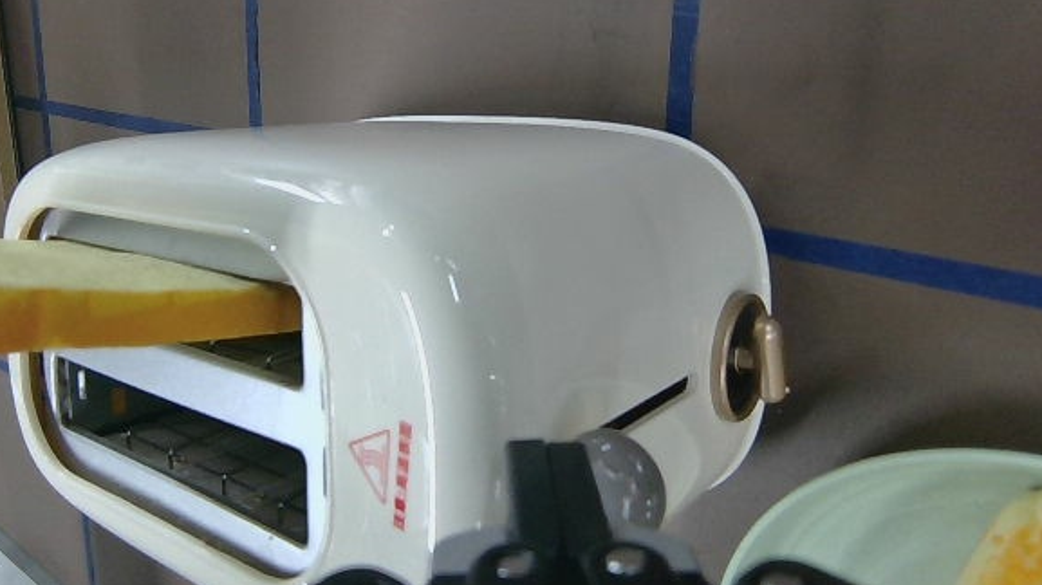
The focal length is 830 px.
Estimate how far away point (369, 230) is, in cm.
18.0
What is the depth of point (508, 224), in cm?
19.1
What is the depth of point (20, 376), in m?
0.286
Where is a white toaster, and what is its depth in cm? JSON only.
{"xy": [555, 280], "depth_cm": 19.2}
